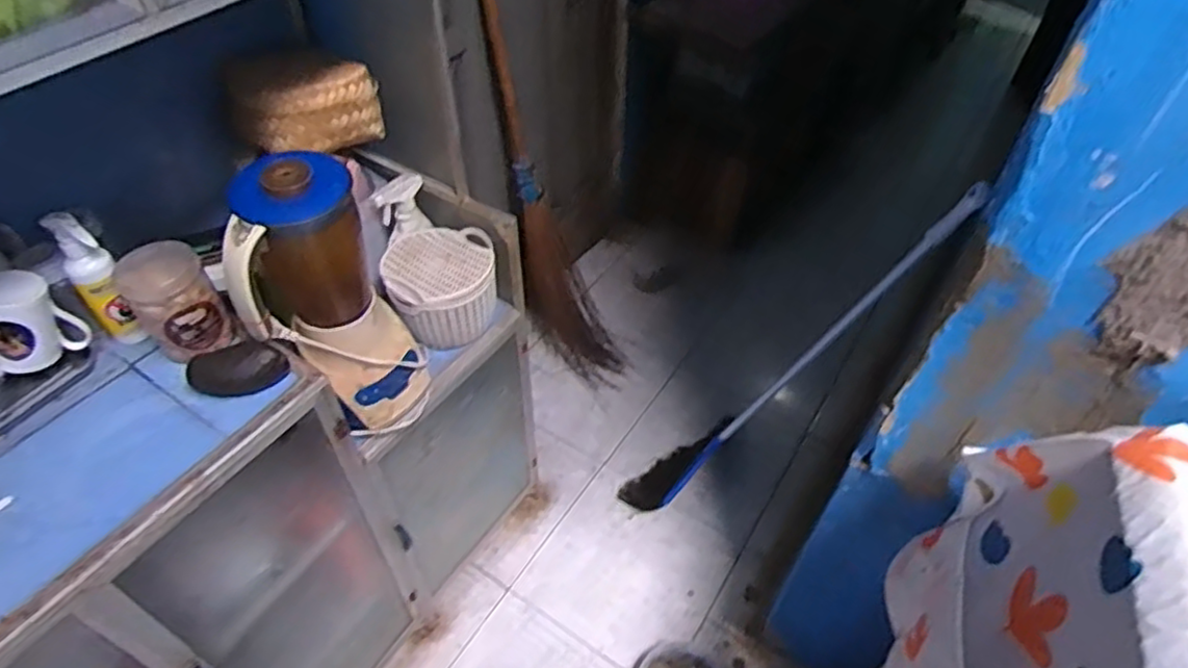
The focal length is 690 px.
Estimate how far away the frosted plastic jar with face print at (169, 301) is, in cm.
86.1
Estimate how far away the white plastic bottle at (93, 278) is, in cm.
84.6
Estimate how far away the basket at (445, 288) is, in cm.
114.9
